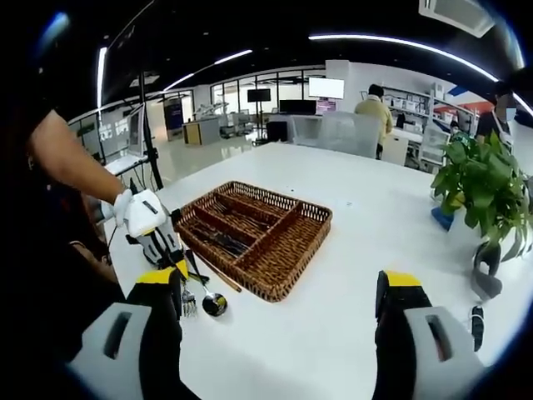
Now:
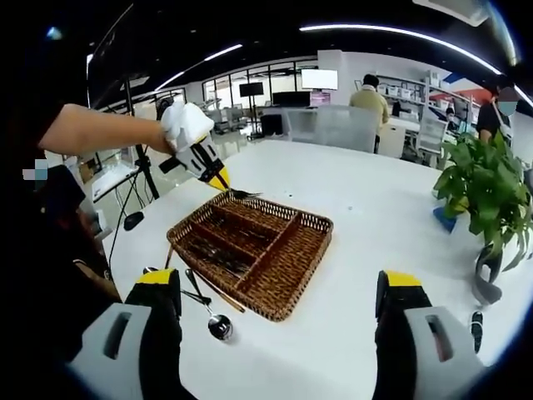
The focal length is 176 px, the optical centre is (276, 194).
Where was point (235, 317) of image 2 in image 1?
[231, 296]
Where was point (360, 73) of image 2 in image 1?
[366, 84]
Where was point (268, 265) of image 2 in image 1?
[268, 249]
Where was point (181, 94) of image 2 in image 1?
[189, 96]
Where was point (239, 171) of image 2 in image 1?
[243, 169]
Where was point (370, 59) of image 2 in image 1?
[376, 70]
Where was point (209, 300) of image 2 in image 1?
[207, 279]
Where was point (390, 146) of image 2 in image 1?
[392, 155]
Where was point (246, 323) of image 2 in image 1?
[242, 303]
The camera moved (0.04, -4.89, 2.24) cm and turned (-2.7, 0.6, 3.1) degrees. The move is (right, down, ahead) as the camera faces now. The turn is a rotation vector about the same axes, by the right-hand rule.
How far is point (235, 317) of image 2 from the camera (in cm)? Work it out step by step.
Same point in image 1: (231, 296)
Lens distortion: too large to triangulate
Depth by eye ≈ 25.8 cm
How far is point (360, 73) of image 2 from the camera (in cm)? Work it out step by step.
Same point in image 1: (366, 84)
Lens distortion: too large to triangulate
Depth by eye ≈ 375.3 cm
